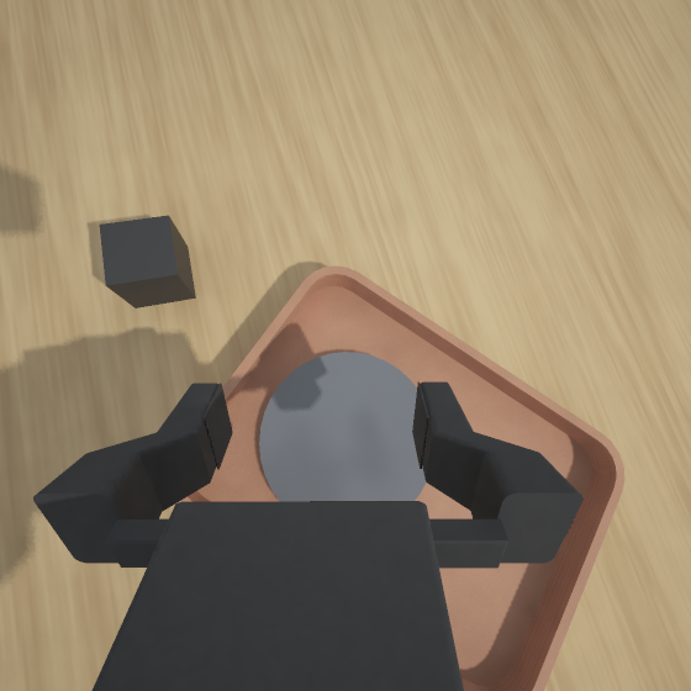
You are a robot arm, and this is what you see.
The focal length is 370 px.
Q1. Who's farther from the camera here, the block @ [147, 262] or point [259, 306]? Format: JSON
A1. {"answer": "point [259, 306]"}

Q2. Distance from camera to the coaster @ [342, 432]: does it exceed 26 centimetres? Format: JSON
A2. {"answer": false}

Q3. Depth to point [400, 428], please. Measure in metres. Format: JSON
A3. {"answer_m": 0.186}

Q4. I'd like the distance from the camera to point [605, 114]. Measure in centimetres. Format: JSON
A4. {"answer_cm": 26.0}

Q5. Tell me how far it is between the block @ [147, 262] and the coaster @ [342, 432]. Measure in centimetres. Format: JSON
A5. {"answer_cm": 11.9}

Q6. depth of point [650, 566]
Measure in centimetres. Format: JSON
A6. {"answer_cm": 19.1}

